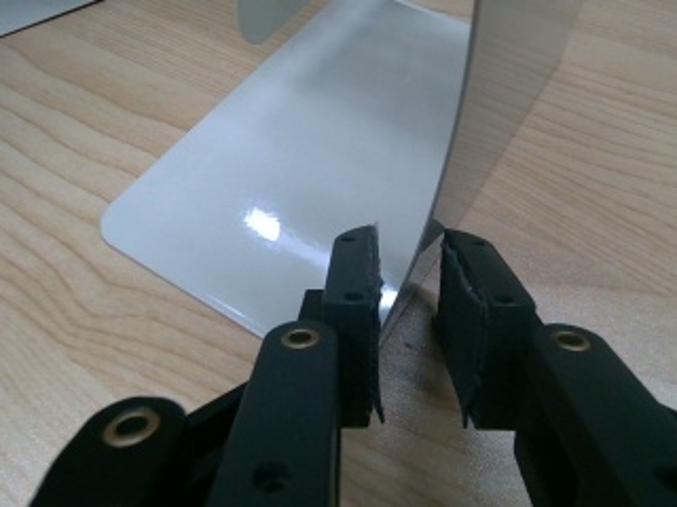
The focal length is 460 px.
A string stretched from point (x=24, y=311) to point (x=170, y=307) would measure 36 millimeters.
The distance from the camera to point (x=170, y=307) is 117 millimeters.
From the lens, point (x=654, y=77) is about 149 millimeters away.
